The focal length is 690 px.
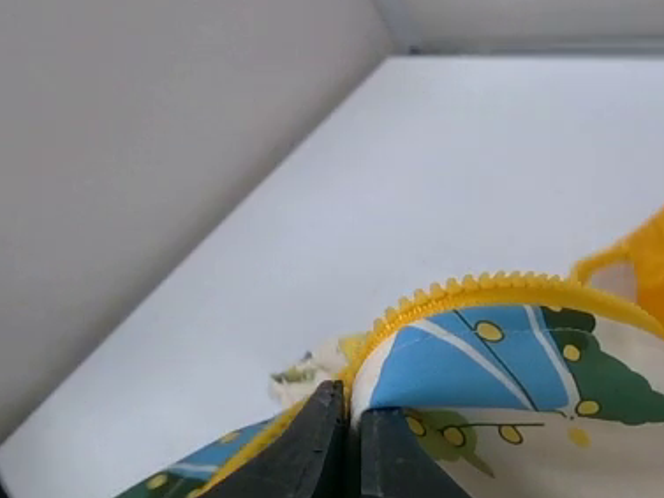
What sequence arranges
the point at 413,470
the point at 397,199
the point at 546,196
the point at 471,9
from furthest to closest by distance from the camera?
the point at 471,9, the point at 397,199, the point at 546,196, the point at 413,470

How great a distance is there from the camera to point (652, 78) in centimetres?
61.3

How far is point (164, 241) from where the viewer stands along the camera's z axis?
83.8 cm

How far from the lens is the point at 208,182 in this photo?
2.804 ft

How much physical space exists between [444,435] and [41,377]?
75.3 centimetres

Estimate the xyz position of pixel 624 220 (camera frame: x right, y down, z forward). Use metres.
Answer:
(0.219, -0.021, 0.506)

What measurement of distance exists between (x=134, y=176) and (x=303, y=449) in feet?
2.44

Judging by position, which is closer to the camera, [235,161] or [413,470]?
[413,470]

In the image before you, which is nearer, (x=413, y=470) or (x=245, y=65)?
(x=413, y=470)

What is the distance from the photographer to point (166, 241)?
83.9cm

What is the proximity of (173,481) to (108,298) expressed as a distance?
0.70 metres

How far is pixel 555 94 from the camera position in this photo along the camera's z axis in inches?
26.60

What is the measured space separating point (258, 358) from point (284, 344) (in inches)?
1.10

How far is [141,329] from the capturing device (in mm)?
770

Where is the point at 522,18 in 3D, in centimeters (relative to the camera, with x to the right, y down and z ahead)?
(21.4, -25.8, 78.4)

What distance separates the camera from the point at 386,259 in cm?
62.5

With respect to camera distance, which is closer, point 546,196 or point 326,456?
point 326,456

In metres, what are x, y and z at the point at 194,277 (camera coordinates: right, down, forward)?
(-0.153, 0.033, 0.790)

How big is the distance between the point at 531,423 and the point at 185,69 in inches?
29.61

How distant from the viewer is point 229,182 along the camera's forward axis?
872 millimetres

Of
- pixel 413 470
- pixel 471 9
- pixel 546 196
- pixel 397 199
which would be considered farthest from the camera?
pixel 471 9

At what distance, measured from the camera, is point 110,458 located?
0.63 metres

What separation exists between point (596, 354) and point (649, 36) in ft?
2.10
